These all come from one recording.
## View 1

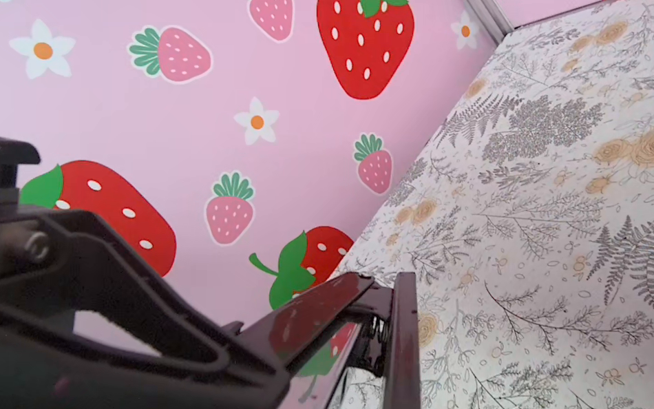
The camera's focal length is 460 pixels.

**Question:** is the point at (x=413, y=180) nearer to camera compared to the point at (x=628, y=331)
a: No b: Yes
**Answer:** a

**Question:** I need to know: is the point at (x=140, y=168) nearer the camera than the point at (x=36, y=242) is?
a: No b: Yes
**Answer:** a

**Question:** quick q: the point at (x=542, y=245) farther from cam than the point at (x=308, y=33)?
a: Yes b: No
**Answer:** b

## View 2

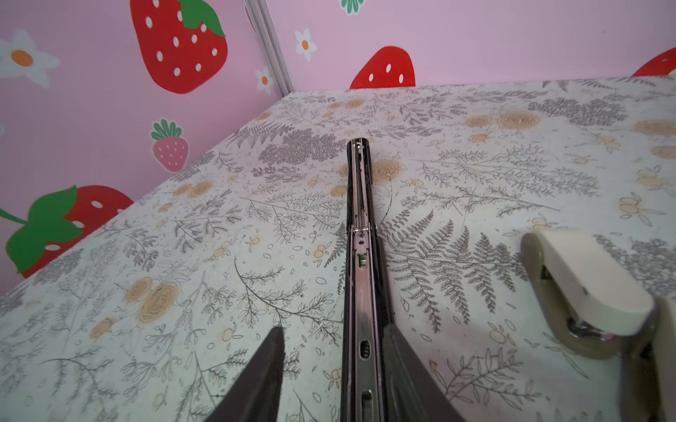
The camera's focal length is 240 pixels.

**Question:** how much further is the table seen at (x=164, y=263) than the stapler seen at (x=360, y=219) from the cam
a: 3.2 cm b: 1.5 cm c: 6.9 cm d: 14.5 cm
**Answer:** c

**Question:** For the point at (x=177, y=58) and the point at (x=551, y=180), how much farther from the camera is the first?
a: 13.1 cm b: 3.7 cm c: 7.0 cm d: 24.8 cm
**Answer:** d

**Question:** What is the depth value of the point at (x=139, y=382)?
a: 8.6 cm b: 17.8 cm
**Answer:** b

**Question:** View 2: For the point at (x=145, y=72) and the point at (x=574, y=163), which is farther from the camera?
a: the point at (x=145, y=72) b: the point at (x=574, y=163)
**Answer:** a

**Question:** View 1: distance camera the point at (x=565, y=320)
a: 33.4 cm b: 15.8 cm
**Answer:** a

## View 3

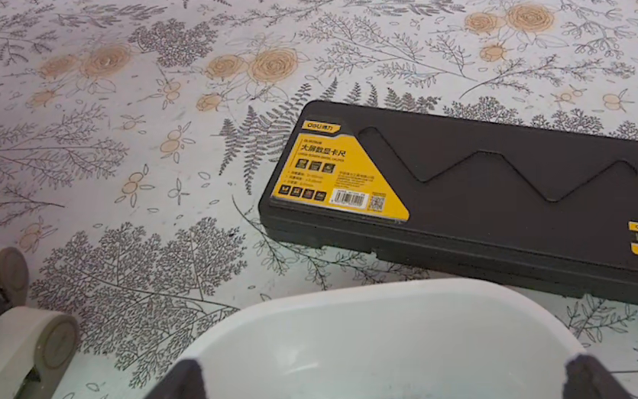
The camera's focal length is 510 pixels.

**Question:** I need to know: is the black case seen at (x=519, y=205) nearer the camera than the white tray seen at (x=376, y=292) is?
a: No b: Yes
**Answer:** a

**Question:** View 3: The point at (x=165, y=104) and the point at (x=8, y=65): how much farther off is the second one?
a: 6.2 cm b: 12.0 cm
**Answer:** a

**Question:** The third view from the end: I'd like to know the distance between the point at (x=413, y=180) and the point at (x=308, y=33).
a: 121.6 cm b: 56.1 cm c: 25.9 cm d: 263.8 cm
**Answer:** c

